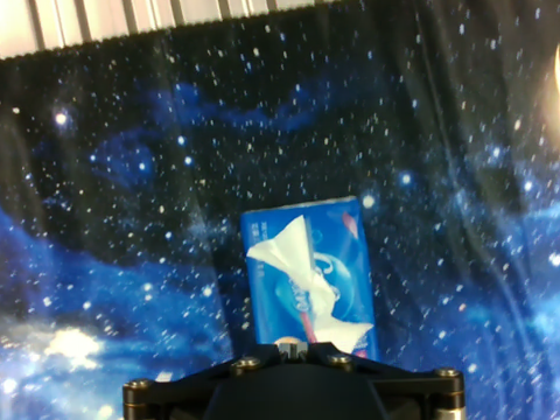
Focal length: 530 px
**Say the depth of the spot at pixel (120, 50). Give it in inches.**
around 17.8 inches

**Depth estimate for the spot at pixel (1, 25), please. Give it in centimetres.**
around 45.6 centimetres

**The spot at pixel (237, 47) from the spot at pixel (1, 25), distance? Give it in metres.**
around 0.200 metres

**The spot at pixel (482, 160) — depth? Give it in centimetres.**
around 43.8 centimetres

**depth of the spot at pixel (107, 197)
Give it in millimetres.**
around 454 millimetres

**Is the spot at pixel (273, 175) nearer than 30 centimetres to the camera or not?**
no

